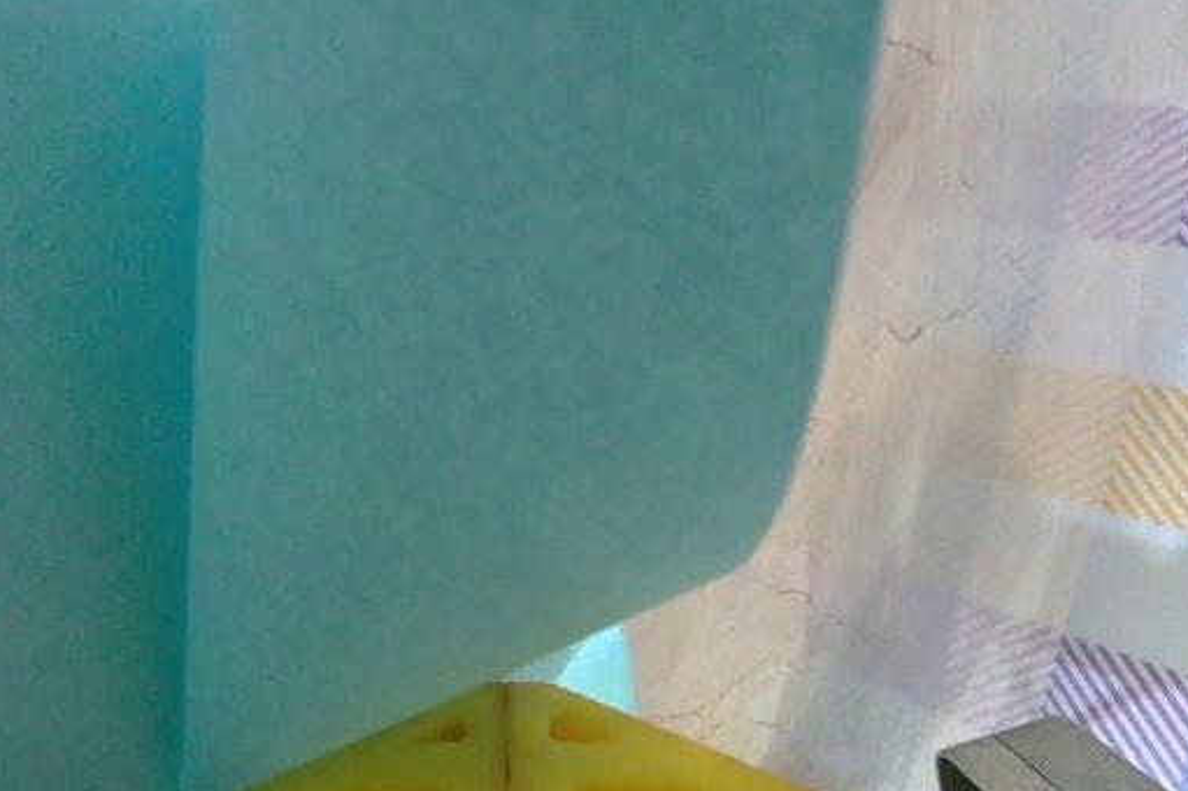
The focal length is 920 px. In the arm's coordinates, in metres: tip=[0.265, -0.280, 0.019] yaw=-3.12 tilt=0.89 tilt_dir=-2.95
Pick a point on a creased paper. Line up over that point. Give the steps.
Creased paper: at (466, 294)
Where the gripper would land: (478, 720)
Error right in the picture ≈ -0.012 m
Error up in the picture ≈ 0.048 m
Picture right, in the arm's axes = (cos(yaw), sin(yaw)) = (cos(-3.12), sin(-3.12)) = (-1.000, -0.022)
Picture up, in the arm's axes = (-sin(yaw), cos(yaw)) = (0.022, -1.000)
Move = error right × picture right + error up × picture up = -0.012 × (-1.000, -0.022) + 0.048 × (0.022, -1.000) = (0.013, -0.048) m
Goal = tip + move = (0.265, -0.280) + (0.013, -0.048) = (0.278, -0.328) m
Length of the move = √(0.013² + (-0.048)²) = 0.050 m
Lined up before the move (within 0.02 m)? 0.050 ≥ 0.02, so no
